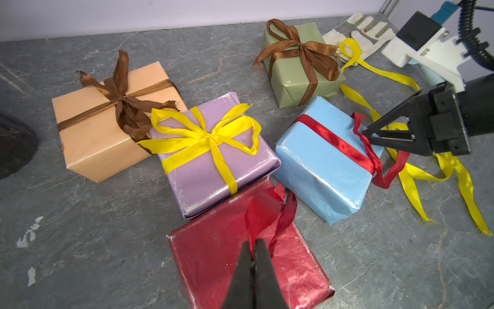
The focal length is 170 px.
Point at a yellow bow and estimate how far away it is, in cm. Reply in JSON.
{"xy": [209, 138], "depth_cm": 23.2}
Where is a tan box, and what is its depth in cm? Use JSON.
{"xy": [102, 139], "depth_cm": 24.0}
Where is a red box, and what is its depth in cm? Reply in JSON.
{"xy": [214, 254], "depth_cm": 18.4}
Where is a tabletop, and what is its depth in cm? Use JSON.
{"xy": [107, 227], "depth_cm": 25.2}
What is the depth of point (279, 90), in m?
0.347
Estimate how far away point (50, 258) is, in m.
0.231
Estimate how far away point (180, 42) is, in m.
0.440
